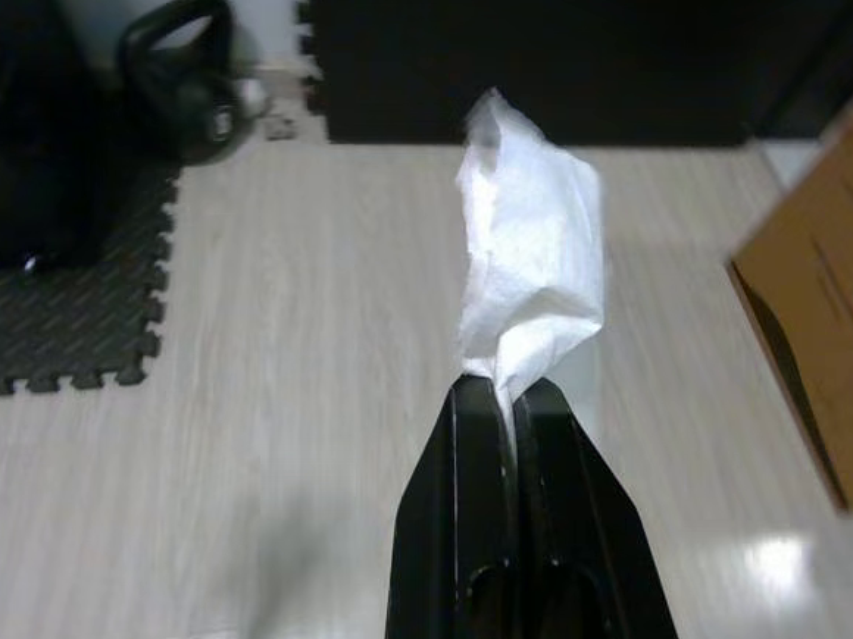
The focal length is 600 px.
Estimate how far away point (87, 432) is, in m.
0.72
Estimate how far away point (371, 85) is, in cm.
92.4
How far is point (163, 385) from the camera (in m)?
0.76
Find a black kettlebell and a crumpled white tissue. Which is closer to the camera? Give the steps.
Black kettlebell: at (191, 80), depth ≈ 92.0 cm
Crumpled white tissue: at (533, 271), depth ≈ 9.5 cm
Compare the depths: 9.5 < 92.0
Closer: crumpled white tissue
